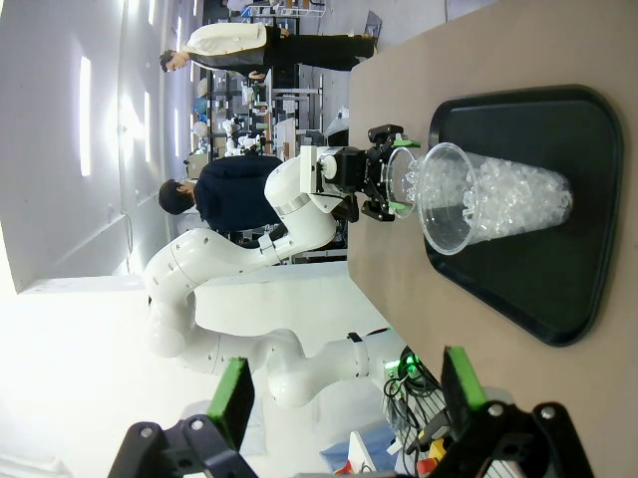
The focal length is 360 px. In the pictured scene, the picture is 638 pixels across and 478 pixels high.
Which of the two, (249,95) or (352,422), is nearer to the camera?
(352,422)

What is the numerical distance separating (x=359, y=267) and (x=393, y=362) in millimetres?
269

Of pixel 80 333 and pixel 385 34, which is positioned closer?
pixel 80 333

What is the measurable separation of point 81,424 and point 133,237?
8.577 feet

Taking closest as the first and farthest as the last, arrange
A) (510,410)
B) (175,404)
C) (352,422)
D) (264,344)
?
(510,410) → (264,344) → (175,404) → (352,422)

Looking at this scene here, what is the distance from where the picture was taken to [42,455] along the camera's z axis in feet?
5.850

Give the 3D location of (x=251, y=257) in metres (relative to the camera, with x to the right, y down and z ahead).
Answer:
(-0.139, 0.016, 0.731)

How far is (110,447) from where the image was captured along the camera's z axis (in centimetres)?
190.9

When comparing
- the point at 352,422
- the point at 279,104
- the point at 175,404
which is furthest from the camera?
the point at 279,104

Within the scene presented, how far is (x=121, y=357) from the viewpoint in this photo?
5.905ft

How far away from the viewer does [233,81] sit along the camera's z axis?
5.200 meters

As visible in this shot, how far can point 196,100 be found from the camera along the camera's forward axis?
213.25 inches

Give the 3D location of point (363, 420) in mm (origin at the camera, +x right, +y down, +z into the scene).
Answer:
(314, 1212, 2329)

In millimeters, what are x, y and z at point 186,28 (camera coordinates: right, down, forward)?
(-2696, -4520, 6006)

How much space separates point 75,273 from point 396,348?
111.66 inches

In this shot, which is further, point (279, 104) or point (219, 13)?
point (219, 13)

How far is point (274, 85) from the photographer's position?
200.30 inches

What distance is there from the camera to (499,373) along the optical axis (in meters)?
0.421

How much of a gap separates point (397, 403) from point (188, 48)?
107.45 inches

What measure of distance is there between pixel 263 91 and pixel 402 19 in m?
3.049

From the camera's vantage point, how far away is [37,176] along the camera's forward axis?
2.022 metres

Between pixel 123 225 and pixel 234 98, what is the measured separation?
9.131ft

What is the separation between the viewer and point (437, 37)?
0.485 meters
